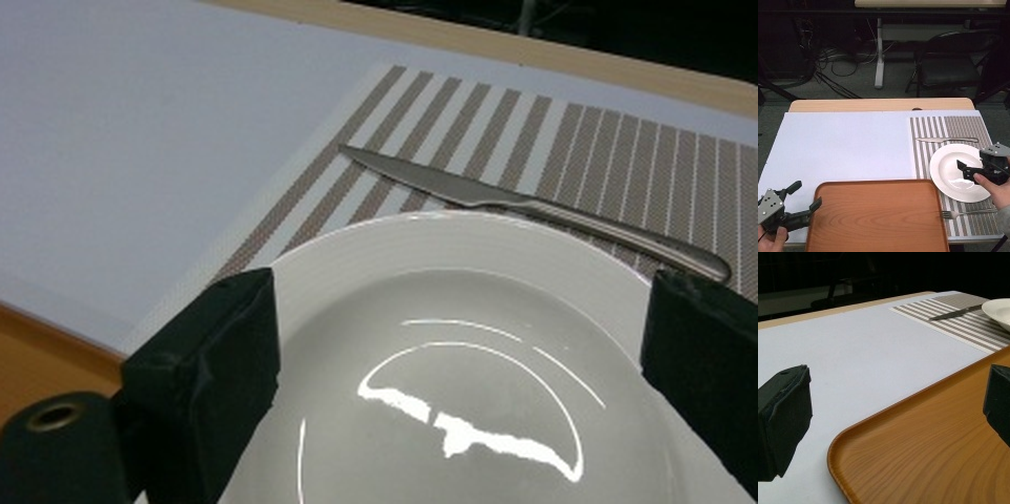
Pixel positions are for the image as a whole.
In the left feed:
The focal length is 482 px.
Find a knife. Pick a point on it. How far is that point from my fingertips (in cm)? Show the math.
Where the fingertips would meet: pixel (456, 292), depth ≈ 11.2 cm
Knife: pixel (527, 204), depth ≈ 27.3 cm
Ahead = object depth − fingertip depth = 27.3 − 11.2 = 16.1 cm
Right of the fingertips ≈ 5.2 cm
Down from the fingertips ≈ -4.1 cm
Total distance = √(ahead² + right² + down²) = √(16.1² + 5.2² + (-4.1)²) = 17.4 cm
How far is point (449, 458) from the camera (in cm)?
18.5
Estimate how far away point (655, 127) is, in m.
0.326
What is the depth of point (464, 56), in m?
0.385
